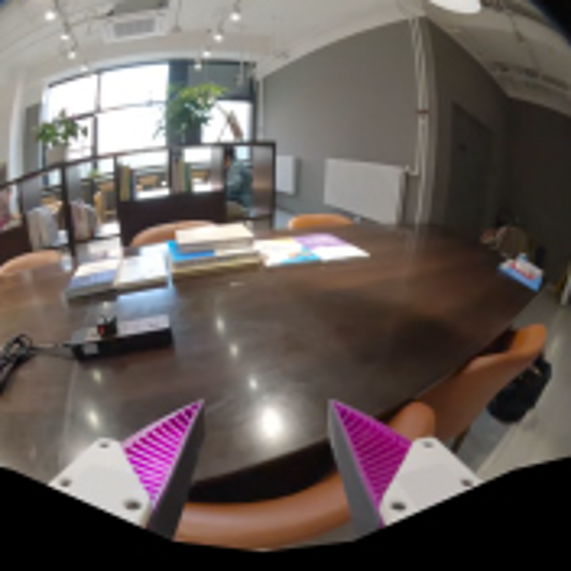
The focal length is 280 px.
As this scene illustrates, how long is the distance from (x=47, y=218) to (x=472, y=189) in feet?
14.743

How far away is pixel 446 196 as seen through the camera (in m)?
2.740

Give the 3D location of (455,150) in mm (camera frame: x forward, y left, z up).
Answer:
(2565, -2013, 1567)

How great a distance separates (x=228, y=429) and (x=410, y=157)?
10.788ft

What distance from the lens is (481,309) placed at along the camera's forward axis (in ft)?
2.339

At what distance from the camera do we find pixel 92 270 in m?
0.741

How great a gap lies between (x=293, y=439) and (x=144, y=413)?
0.225 meters

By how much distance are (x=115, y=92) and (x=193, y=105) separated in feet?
16.621

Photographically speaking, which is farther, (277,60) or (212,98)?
(277,60)

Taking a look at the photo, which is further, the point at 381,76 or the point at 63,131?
the point at 381,76

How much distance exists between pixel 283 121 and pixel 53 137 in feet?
15.368

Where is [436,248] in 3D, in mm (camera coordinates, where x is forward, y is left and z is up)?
(1247, -744, 186)

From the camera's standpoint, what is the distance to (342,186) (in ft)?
12.851

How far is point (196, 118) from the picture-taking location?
169.7 cm

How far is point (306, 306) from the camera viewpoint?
677mm

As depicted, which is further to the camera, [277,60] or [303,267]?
[277,60]

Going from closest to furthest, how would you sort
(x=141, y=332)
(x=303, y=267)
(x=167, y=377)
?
(x=167, y=377) → (x=141, y=332) → (x=303, y=267)

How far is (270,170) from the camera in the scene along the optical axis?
2136mm

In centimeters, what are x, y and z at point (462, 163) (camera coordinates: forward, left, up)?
(268.7, -216.8, 147.4)

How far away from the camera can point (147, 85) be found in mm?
4554

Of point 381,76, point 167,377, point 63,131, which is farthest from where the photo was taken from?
point 381,76

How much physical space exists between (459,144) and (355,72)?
1.738 meters

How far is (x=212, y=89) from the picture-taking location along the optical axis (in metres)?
1.640
